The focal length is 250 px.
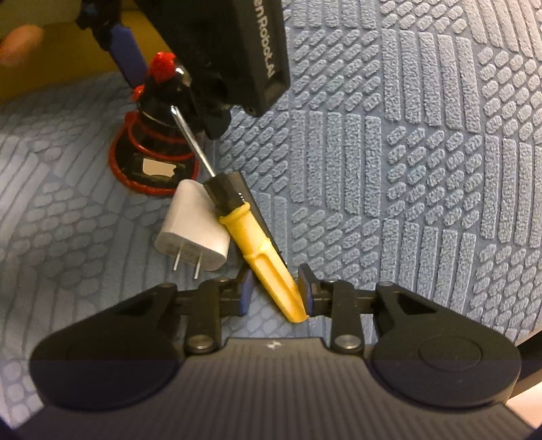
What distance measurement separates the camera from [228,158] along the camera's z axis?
175 mm

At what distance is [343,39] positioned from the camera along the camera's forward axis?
122 mm

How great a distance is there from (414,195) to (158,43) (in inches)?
9.50

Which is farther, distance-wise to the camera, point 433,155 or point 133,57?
point 433,155

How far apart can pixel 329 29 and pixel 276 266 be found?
14.8cm

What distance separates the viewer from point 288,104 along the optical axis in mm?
149

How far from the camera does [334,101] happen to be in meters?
0.136

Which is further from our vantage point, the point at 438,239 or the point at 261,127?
the point at 261,127

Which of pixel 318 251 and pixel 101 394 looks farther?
pixel 318 251

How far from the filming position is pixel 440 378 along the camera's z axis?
1.52 inches

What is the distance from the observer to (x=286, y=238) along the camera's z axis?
0.168m

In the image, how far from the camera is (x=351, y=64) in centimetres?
12.5

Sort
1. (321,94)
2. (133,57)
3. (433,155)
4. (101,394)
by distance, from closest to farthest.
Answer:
(101,394), (133,57), (433,155), (321,94)

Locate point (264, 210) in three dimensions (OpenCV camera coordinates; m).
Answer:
(-0.008, -0.005, 0.171)

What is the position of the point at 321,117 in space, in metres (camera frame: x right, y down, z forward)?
(0.027, -0.060, 0.142)

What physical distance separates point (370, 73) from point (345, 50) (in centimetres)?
2.2

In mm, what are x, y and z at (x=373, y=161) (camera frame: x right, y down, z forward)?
(56, -32, 134)

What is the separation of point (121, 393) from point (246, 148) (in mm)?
157

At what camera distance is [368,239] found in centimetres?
14.4

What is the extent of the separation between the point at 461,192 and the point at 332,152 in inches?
3.15

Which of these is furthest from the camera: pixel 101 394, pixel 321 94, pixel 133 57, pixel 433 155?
pixel 321 94

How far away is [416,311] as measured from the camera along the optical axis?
7.1 cm

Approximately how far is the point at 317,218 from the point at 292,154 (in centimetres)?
4.3
